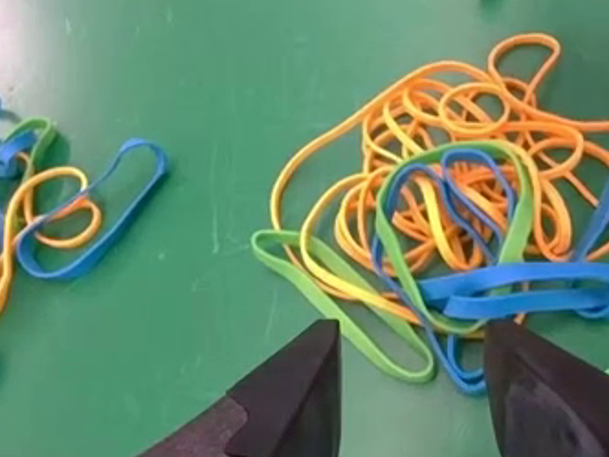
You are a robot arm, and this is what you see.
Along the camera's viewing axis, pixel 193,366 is 21.1 centimeters out.
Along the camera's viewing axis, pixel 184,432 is 6.7 centimeters out.
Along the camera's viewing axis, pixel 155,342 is 22.2 centimeters out.
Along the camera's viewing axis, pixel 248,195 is 24.3 centimeters out.
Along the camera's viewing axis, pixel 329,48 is 27.2 centimeters out.
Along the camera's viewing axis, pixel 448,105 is 22.8 centimeters out.
